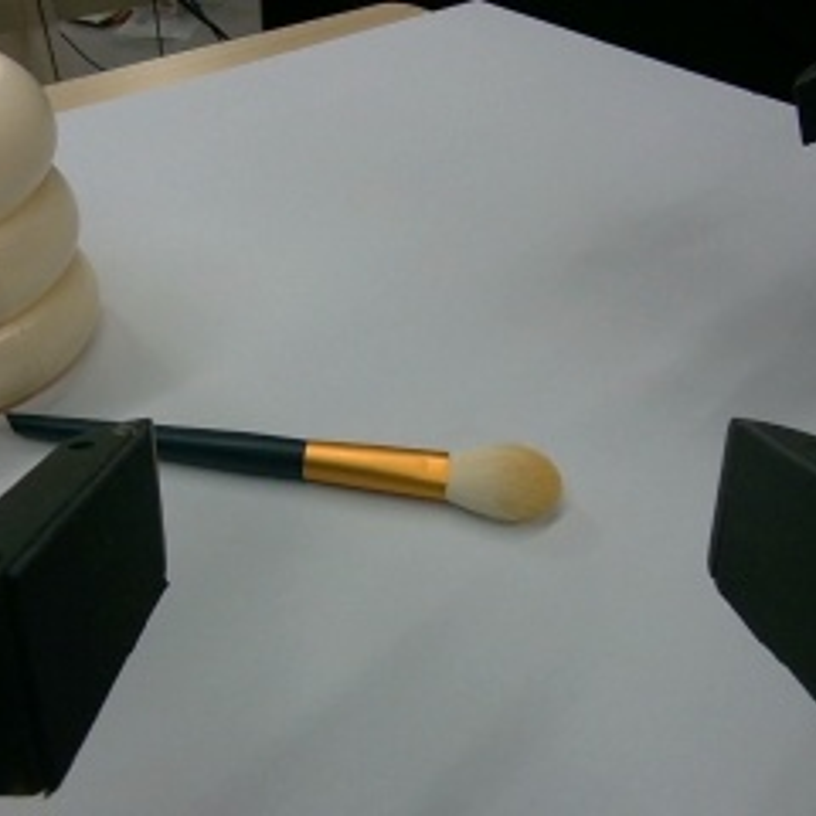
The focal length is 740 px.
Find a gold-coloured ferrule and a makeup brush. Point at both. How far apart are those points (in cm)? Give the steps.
Gold-coloured ferrule: pixel (402, 470), depth ≈ 23.3 cm
Makeup brush: pixel (498, 481), depth ≈ 22.6 cm
Offset across the image ≈ 2.9 cm
Depth offset = 23.3 - 22.6 = 0.7 cm
Straight-line distance = sqrt(offset across the image^2 + depth offset^2) = sqrt(2.9^2 + 0.7^2) = 3.0 cm
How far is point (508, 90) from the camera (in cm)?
49.0
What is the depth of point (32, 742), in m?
0.069
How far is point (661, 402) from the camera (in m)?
0.278
